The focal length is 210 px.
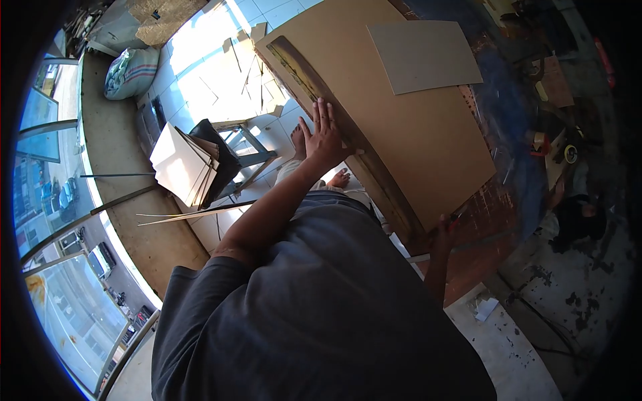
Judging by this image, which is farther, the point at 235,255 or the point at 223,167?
the point at 223,167

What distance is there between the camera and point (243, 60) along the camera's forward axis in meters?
1.209

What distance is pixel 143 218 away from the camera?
4.349 feet

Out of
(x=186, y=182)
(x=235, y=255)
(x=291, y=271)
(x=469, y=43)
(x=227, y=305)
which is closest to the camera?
(x=227, y=305)

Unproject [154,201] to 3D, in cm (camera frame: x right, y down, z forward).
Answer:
(-157.8, 5.7, 136.7)

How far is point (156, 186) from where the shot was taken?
133.2 cm

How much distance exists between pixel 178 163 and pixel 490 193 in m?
1.310

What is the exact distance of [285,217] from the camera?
395 millimetres

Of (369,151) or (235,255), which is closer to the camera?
(235,255)

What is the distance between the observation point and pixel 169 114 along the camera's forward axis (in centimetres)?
138.8

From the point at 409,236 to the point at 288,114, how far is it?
3.832ft

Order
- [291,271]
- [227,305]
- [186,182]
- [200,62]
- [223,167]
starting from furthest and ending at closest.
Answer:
1. [200,62]
2. [223,167]
3. [186,182]
4. [291,271]
5. [227,305]

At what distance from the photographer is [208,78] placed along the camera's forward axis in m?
1.260

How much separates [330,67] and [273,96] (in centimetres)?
99.9

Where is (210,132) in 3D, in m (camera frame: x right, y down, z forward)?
(-0.578, -0.306, 0.849)

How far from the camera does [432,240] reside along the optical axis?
568 millimetres

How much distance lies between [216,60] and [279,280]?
176.3cm

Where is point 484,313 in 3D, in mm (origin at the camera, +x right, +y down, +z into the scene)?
(750, 570, 652)

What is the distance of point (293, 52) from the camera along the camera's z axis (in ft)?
1.512

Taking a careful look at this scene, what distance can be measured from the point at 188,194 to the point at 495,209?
128.9 cm

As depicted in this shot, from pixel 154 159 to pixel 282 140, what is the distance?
878mm

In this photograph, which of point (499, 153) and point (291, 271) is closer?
point (291, 271)

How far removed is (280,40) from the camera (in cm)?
45.1
